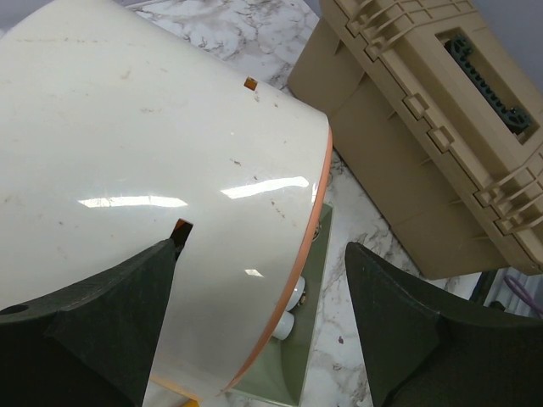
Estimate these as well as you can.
### Does the surface at <152, 285> lie farther from the camera than the surface at <341, 314>?
no

### How far is the surface at <312, 225> away from the surface at <491, 260> in millimeters? Just the number.
370

### In three-dimensional space, how far apart are the surface at <287, 47> and the surface at <428, 148> in millimeters? Just the number.
353

### Tell me how far into the scene the surface at <491, 260> sits, measured from the camera. Measure in millimeters. Just the number.
427

### distance from the surface at <152, 285> to the surface at <341, 314> in millimeters? Just the number.
374

